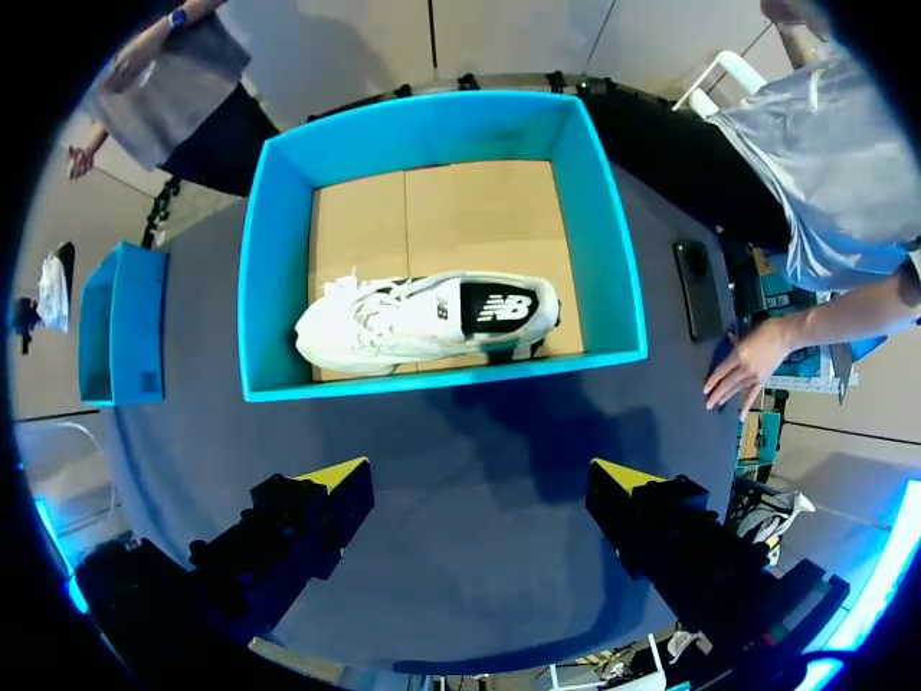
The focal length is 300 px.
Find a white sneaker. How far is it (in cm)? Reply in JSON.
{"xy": [369, 327], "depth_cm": 27.4}
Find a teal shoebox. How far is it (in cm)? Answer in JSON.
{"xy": [465, 125], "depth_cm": 28.7}
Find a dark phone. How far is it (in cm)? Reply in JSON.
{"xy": [698, 284], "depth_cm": 38.0}
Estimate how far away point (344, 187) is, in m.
0.36
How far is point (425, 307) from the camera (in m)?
0.26
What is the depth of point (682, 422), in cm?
38.2
